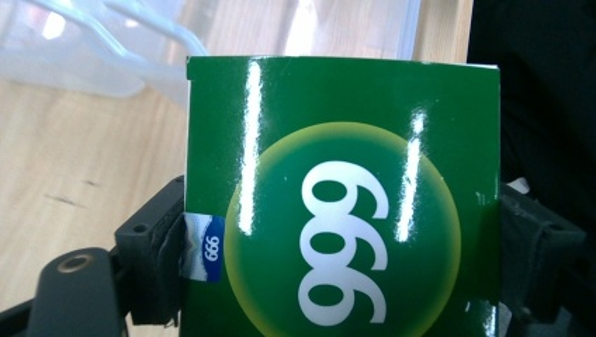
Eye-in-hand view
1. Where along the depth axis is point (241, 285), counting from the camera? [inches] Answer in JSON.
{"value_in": 2.9}
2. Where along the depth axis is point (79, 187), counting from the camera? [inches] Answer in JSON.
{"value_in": 10.3}
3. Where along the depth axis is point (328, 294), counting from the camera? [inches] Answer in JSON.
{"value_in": 2.9}
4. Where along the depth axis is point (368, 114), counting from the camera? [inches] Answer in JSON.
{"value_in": 2.9}
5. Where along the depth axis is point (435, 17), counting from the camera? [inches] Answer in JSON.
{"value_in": 10.4}
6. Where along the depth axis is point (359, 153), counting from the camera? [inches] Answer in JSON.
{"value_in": 2.9}
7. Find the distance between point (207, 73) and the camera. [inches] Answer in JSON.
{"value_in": 2.9}
